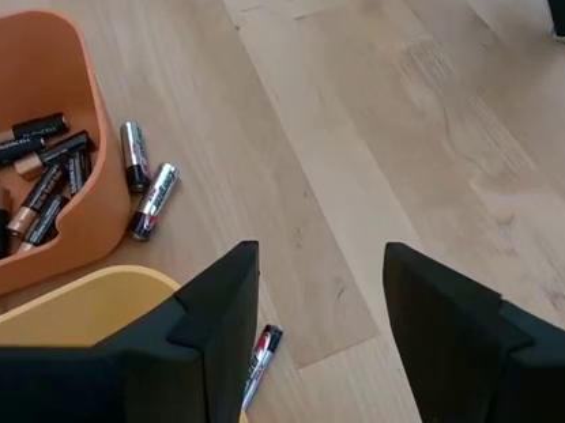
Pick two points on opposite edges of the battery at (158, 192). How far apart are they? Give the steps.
True span ≈ 5.2 cm
Opposite edges: (135, 239), (172, 165)
Apparent span = √((172 - 135)² + (239 - 165)²) = 83 px
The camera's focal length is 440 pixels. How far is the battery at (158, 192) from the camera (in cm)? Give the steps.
Depth = focal length × true span / apparent span = 440 × 5.2 / 83 = 27.6 cm
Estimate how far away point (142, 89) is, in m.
0.325
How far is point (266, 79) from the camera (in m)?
0.327
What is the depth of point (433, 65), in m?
0.329
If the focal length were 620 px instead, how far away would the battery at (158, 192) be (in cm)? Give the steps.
Depth = focal length × true span / apparent span = 620 × 5.2 / 83 = 38.8 cm
